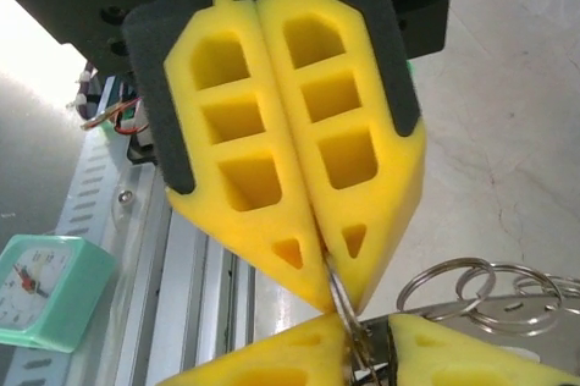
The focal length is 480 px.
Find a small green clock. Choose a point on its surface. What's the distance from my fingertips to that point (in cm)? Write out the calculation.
Where the fingertips would meet: pixel (370, 339), depth ≈ 9.3 cm
Small green clock: pixel (39, 296), depth ≈ 27.2 cm
Ahead = object depth - fingertip depth = 27.2 - 9.3 = 17.9 cm
Right of the fingertips ≈ -18.7 cm
Down from the fingertips ≈ 4.4 cm
Total distance = √(ahead² + right² + down²) = √(17.9² + (-18.7)² + 4.4²) = 26.3 cm
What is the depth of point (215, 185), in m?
0.087
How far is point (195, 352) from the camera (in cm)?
26.7
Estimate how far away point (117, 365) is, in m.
0.270
